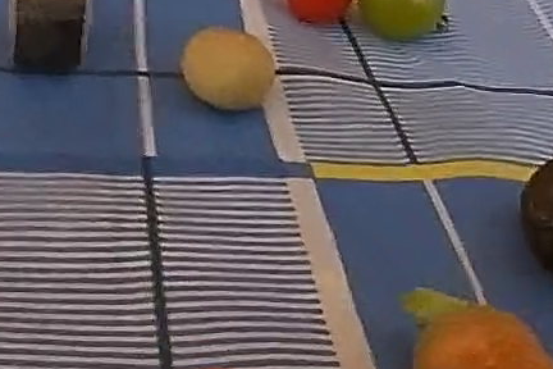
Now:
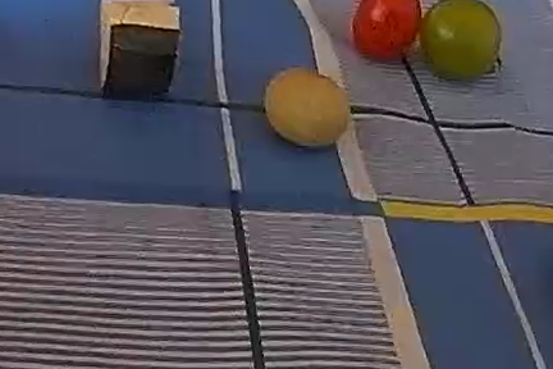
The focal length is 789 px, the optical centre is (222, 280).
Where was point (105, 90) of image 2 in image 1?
[15, 63]
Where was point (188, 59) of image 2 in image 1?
[103, 28]
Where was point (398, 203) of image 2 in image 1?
[331, 163]
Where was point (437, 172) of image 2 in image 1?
[375, 131]
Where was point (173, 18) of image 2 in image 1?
out of view
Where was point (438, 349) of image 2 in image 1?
[373, 313]
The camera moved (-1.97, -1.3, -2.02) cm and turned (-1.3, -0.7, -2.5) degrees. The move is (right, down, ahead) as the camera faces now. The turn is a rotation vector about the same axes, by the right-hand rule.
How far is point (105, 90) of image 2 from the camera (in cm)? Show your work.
Match in image 1: (15, 63)
Lens distortion: too large to triangulate
Estimated depth ~ 25.2 cm
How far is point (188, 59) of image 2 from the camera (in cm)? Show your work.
Match in image 1: (103, 28)
Lens distortion: too large to triangulate
Estimated depth ~ 26.9 cm
